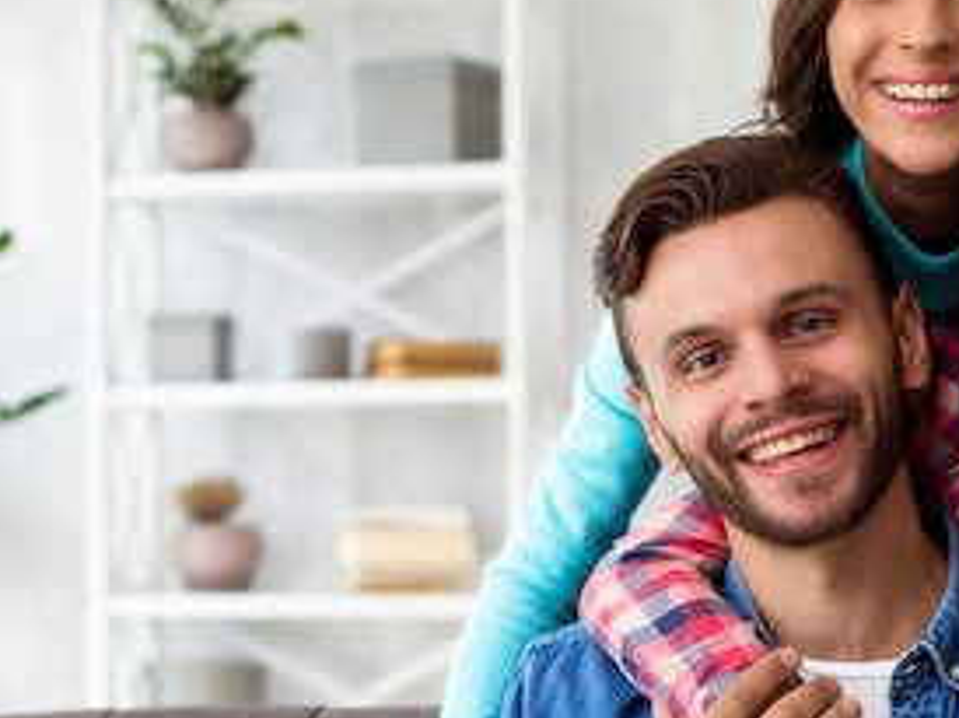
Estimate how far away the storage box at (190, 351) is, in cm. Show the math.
Edges: (146, 347), (233, 347)
Real size ≈ 16.9 cm
Apparent size = 233 − 146 = 87 px
Focal length ≈ 2610 px
Distance = focal length × real size ÷ apparent size = 2610 × 16.9 ÷ 87 = 507.0 cm
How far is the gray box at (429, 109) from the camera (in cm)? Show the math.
Edges: (356, 109), (501, 110)
Real size ≈ 27.6 cm
Apparent size = √((501 − 356)² + (110 − 109)²) = 145 px
Distance = focal length × real size ÷ apparent size = 2610 × 27.6 ÷ 145 = 496.8 cm
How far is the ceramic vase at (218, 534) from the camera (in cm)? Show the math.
Edges: (218, 475), (218, 592)
Real size ≈ 22.8 cm
Apparent size = 592 − 475 = 117 px
Distance = focal length × real size ÷ apparent size = 2610 × 22.8 ÷ 117 = 508.6 cm
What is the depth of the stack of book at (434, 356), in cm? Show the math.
Edges: (367, 357), (501, 357)
Real size ≈ 25.6 cm
Apparent size = 501 − 367 = 134 px
Distance = focal length × real size ÷ apparent size = 2610 × 25.6 ÷ 134 = 498.6 cm
